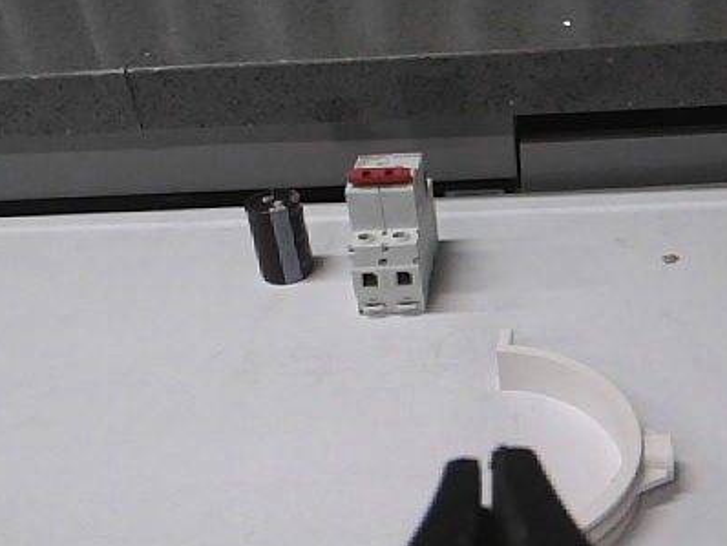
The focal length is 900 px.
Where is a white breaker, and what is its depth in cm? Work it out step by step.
Location: (391, 240)
Edges: (389, 153), (395, 314)
Apparent size = sqrt((395 - 389)**2 + (314 - 153)**2) = 161 px
Physical size ~ 8.4 cm
Distance from the camera = focal length * physical size / apparent size = 900 * 8.4 / 161 = 47.0 cm
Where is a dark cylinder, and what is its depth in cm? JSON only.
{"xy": [282, 240], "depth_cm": 49.1}
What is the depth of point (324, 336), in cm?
45.6
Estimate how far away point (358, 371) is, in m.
0.429
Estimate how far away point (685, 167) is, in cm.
56.9
